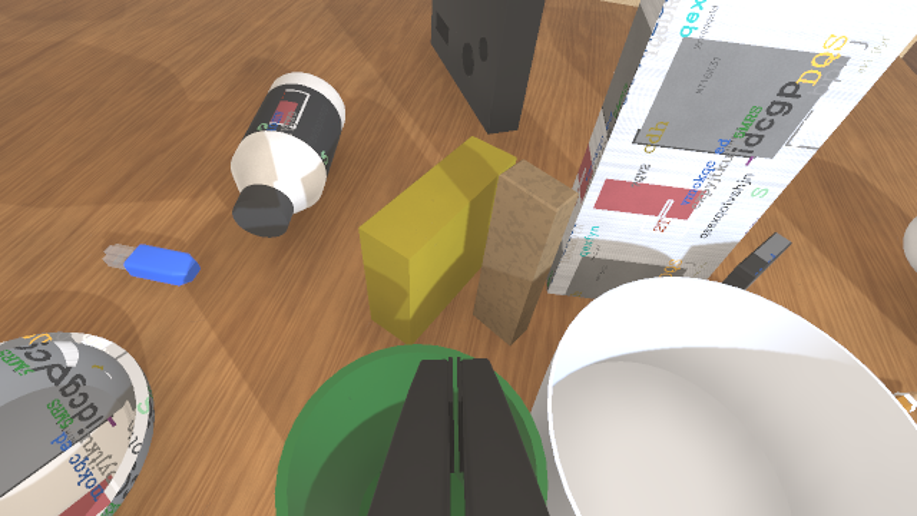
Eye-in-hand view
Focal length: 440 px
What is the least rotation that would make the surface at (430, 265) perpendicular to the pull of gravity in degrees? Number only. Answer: 90
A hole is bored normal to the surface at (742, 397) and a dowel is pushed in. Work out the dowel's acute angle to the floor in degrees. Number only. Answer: 4
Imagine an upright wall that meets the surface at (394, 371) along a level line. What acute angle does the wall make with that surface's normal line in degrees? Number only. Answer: 82
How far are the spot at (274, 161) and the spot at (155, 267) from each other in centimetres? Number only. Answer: 9
